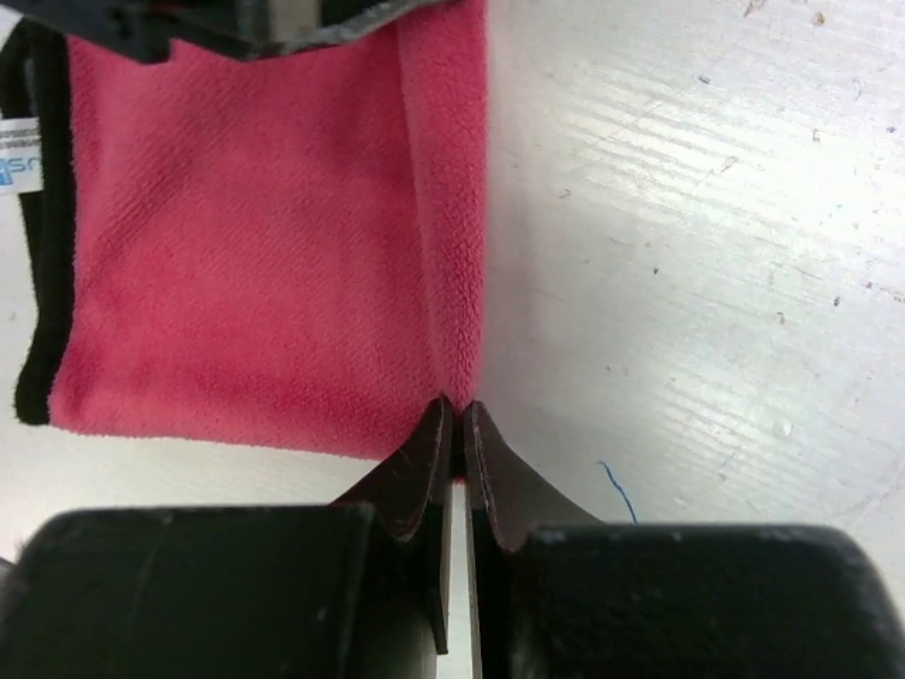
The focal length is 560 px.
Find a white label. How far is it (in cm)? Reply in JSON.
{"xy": [20, 159], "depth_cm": 16.4}
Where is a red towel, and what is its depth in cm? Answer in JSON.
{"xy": [280, 211], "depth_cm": 16.2}
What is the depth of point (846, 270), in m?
0.140
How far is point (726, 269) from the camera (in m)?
0.146
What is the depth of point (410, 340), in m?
0.159
